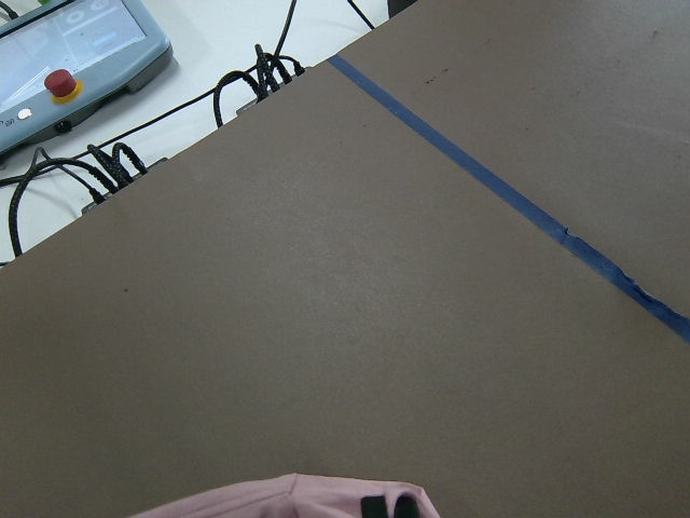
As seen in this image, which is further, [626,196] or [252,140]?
[252,140]

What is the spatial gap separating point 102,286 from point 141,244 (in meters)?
0.035

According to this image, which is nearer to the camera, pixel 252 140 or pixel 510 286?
pixel 510 286

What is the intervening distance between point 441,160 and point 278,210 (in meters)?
0.109

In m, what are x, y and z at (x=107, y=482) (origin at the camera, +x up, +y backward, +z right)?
(-0.111, -0.246, -0.118)

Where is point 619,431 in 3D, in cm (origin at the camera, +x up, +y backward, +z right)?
(-7.8, -22.2, 12.2)

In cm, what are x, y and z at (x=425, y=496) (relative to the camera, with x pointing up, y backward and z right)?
(-10.3, -21.4, 3.4)

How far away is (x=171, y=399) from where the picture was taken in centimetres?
26.4

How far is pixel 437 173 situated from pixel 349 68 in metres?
0.124

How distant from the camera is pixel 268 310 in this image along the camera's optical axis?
28.3 cm

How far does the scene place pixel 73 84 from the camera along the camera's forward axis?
0.535 meters

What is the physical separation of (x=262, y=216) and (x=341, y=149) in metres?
0.071

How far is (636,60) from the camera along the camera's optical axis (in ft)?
1.106

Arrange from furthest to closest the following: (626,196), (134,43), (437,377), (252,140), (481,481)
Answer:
(134,43) → (252,140) → (626,196) → (437,377) → (481,481)

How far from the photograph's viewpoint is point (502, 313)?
0.260m

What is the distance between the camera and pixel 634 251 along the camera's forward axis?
26.6 centimetres

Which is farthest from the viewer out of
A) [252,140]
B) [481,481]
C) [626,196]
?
[252,140]

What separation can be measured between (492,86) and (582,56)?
0.067m

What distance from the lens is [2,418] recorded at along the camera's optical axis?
27.3 centimetres

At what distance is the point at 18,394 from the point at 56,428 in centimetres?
3.6

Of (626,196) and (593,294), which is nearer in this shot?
(593,294)

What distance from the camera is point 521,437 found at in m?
0.227

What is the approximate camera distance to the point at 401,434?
23.7cm
